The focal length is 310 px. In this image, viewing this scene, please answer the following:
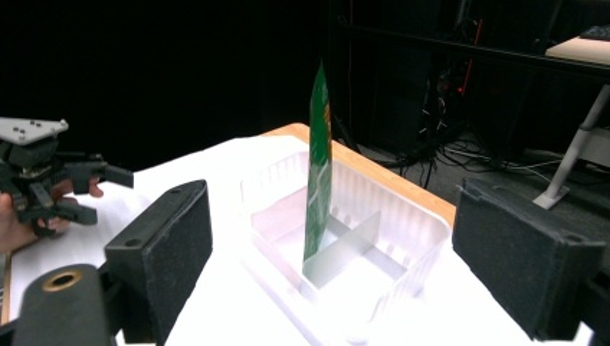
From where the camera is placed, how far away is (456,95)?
2.051 m

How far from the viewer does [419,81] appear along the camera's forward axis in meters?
1.670

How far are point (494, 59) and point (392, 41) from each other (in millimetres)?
415

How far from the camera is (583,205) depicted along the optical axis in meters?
1.541

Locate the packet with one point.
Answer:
(318, 173)

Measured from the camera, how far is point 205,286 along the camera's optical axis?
379mm

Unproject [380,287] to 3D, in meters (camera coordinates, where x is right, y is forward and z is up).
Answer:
(0.090, 0.370, -0.136)

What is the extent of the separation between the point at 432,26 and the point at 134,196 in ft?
5.063

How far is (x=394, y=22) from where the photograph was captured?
1617 mm

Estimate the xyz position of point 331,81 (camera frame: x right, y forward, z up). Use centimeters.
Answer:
(14.3, 164.3, 47.8)

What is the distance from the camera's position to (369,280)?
37.9 centimetres

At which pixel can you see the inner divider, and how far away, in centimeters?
(346, 244), 36.5 centimeters

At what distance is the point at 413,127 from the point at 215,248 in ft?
5.307

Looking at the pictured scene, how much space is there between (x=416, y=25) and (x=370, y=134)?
689mm

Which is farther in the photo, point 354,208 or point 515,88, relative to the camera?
point 515,88

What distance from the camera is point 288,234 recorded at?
44.2cm

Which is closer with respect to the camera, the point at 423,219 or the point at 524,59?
the point at 423,219

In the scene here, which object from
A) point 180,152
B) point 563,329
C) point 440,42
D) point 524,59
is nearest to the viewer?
point 563,329

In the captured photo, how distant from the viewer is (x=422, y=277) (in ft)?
1.084
